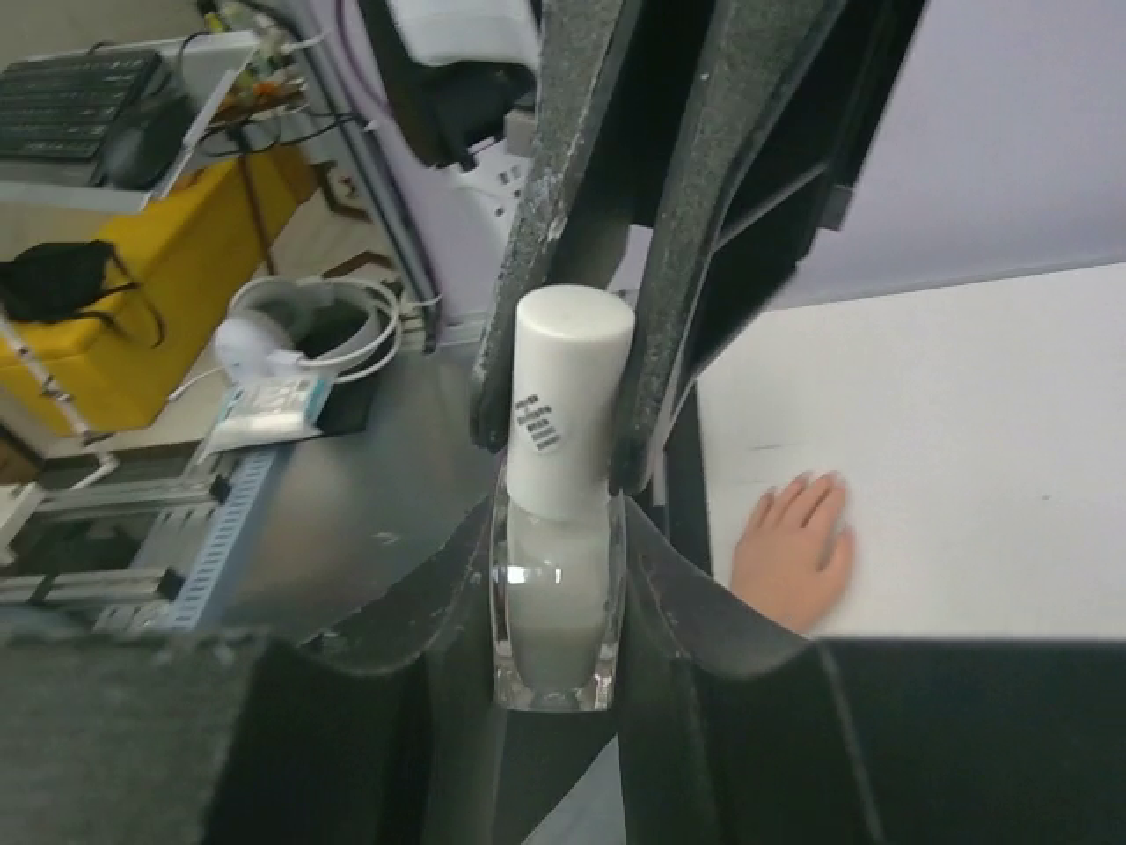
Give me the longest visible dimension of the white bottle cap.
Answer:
3.4 centimetres
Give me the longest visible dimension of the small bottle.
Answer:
6.7 centimetres
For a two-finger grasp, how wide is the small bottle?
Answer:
2.0 centimetres
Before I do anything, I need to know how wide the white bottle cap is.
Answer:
1.4 centimetres
